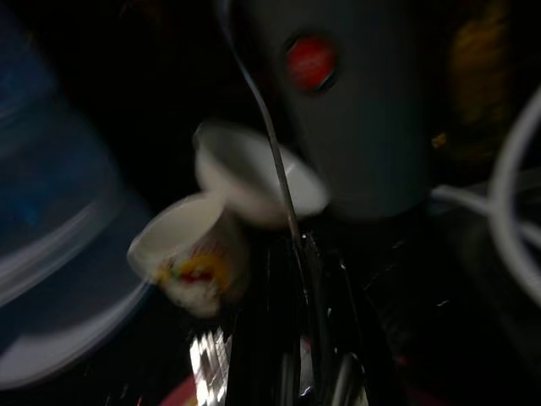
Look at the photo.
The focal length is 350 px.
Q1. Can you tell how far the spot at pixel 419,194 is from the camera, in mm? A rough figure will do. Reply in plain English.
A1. The depth at the spot at pixel 419,194 is 340 millimetres.

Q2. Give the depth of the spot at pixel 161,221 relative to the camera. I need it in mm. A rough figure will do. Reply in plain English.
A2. Looking through the camera, the spot at pixel 161,221 is about 343 millimetres away.

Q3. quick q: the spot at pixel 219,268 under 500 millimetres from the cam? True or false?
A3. true

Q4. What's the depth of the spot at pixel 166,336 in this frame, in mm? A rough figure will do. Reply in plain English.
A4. The spot at pixel 166,336 lies at roughly 318 millimetres from the camera.

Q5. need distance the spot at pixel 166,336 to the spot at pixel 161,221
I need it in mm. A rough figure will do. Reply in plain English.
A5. Going straight from the spot at pixel 166,336 to the spot at pixel 161,221 covers 109 millimetres.

